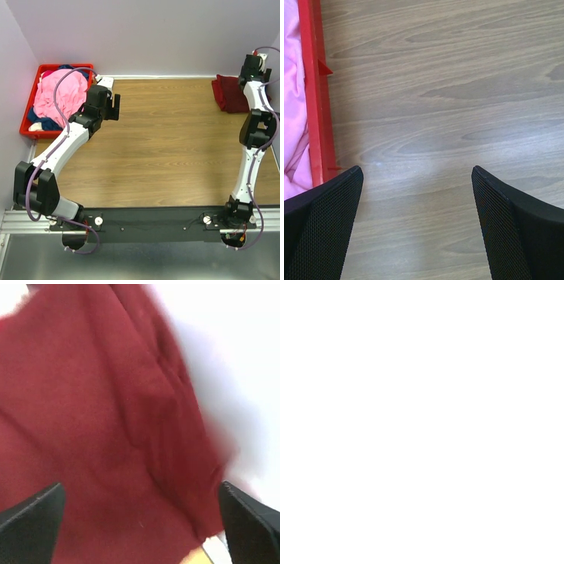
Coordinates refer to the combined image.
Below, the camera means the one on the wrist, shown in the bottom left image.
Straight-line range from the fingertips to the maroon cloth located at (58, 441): 4.3 in.
